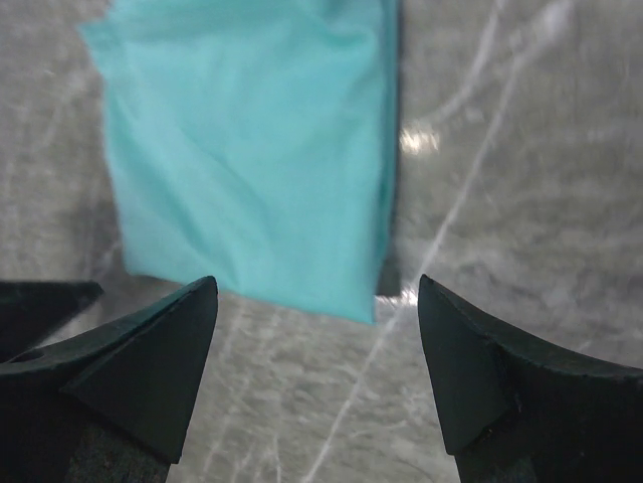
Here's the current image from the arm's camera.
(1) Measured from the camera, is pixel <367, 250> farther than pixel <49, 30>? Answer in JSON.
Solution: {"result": false}
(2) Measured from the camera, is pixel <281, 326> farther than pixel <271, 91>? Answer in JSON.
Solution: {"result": true}
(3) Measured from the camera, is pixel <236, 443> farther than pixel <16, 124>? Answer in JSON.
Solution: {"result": false}
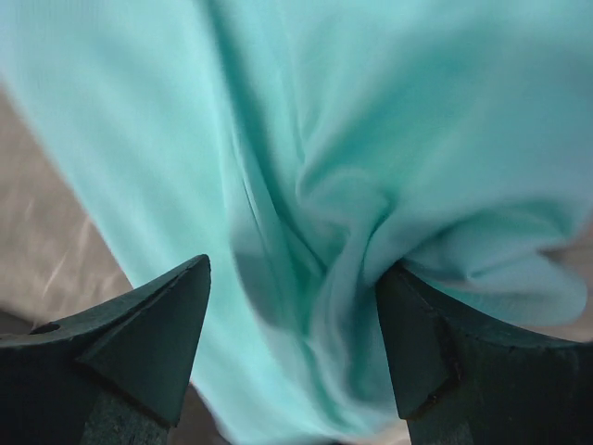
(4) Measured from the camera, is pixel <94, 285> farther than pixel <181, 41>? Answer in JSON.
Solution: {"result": true}
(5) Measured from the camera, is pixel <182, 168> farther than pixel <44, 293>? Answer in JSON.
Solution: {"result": false}
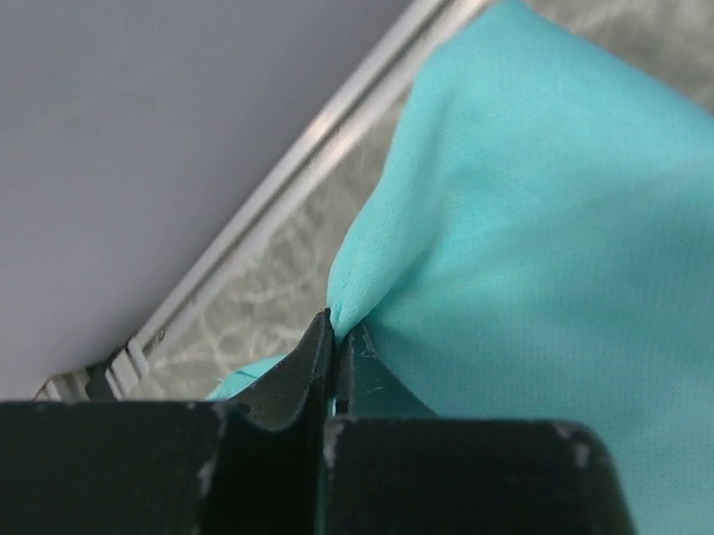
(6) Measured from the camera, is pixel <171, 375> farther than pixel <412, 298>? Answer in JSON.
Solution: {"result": true}
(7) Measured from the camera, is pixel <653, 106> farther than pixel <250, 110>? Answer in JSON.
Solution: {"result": false}
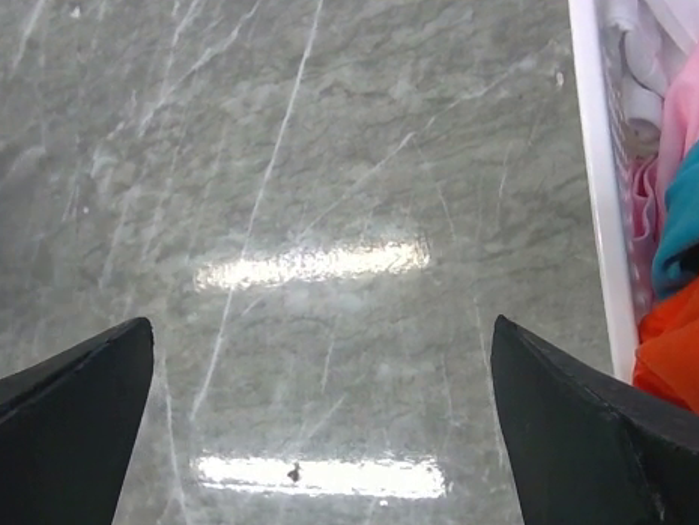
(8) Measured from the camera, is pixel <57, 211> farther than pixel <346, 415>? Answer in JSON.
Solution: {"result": true}
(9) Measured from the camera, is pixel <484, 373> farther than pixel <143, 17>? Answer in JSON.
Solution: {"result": false}
